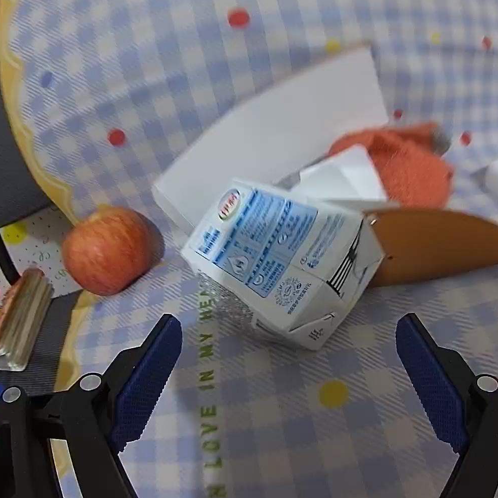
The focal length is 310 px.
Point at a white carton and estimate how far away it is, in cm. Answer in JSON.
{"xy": [297, 258], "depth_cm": 14.7}
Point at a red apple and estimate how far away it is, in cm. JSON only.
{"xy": [114, 246], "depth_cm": 21.6}
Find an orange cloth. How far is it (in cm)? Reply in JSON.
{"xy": [416, 178], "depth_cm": 21.1}
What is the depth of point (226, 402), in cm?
14.9
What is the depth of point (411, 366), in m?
0.09
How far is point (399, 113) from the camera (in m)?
0.26
